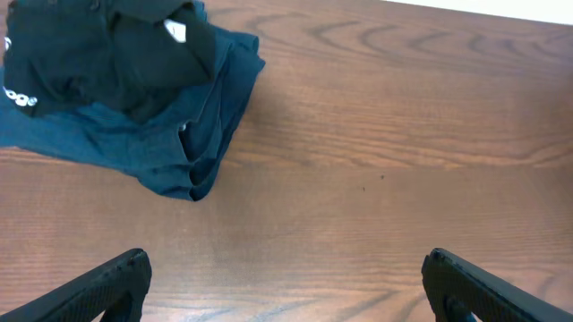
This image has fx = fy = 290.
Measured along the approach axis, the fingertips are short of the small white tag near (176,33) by thirty-one centimetres.
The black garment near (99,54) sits thirty-two centimetres from the gripper's fingertips.
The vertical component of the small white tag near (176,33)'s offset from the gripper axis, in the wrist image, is six centimetres up.
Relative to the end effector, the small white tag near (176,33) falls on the left.
